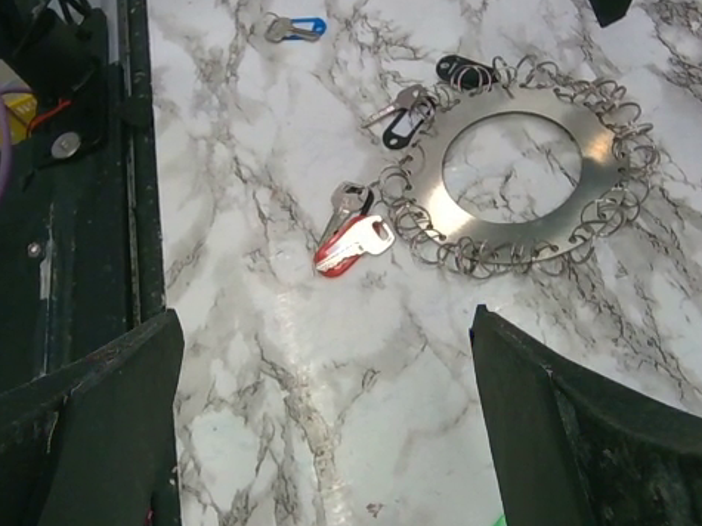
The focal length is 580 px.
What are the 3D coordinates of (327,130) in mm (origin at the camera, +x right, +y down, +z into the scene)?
(-18, -98, 429)

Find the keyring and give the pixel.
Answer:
[427, 180]

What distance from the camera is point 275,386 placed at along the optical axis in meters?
0.34

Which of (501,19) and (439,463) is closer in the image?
(439,463)

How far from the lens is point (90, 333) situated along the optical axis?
0.40 m

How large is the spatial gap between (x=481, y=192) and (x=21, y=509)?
32.7cm

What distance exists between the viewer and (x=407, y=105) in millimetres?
418

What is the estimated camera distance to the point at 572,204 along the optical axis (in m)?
0.35

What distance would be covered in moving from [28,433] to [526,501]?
0.08 meters

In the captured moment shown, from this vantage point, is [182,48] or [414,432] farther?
[182,48]

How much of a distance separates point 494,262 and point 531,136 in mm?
95

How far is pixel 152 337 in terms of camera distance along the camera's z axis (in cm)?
12.6

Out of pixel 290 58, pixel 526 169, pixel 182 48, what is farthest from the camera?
pixel 182 48

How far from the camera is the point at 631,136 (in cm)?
35.6

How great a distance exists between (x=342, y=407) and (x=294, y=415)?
28 mm

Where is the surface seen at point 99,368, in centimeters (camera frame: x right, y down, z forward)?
(-4.5, 1.9, 10.4)

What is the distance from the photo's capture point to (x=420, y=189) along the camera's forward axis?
0.38 meters

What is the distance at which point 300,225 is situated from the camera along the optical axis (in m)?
0.40
